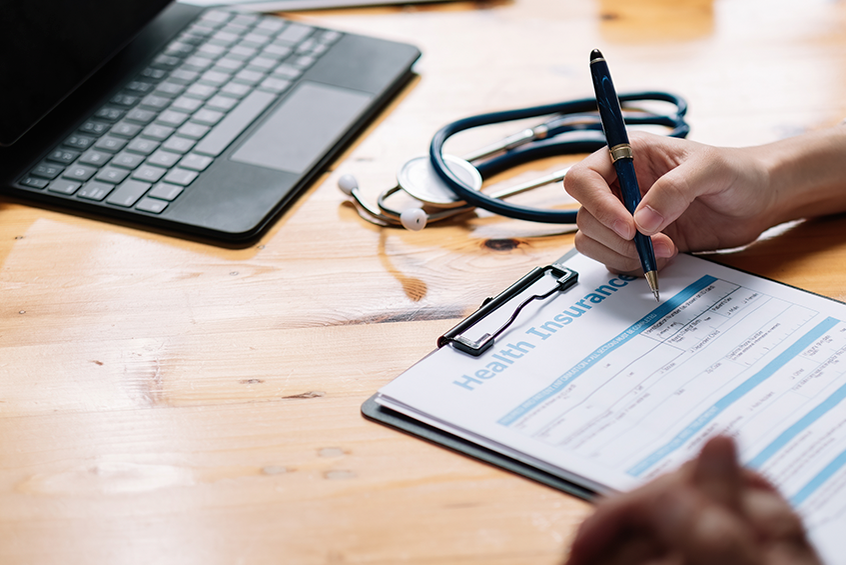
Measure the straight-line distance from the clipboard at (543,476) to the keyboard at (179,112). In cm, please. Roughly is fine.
~38 centimetres
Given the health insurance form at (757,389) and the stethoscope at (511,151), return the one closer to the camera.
The health insurance form
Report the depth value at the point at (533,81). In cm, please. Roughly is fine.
~91 centimetres
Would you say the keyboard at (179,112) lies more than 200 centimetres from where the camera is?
No
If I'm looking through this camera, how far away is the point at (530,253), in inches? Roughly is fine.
~30 inches
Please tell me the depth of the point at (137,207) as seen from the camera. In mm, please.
~780 millimetres
